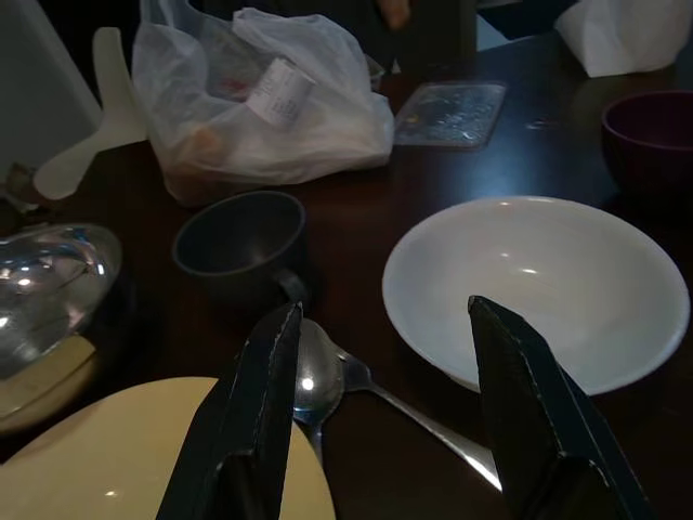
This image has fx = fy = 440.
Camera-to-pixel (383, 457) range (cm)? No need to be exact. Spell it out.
Twenty-three centimetres.
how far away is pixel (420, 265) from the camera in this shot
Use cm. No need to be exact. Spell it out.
Twenty-eight centimetres.
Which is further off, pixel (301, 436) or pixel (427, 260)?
Pixel (427, 260).
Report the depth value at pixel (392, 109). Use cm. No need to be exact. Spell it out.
Fifty-six centimetres.
